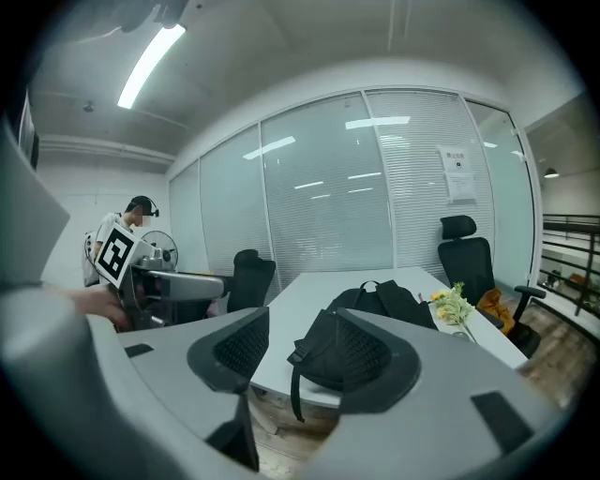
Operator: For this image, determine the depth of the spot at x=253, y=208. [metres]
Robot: 1.401 m
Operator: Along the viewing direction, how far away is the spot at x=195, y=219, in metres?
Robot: 1.771 m
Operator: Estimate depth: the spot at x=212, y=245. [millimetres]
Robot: 1683 mm
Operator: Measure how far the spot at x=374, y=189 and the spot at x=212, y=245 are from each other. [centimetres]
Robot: 192.6 cm
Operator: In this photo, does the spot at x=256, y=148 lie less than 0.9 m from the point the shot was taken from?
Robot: No
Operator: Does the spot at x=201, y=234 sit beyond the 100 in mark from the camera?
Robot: No
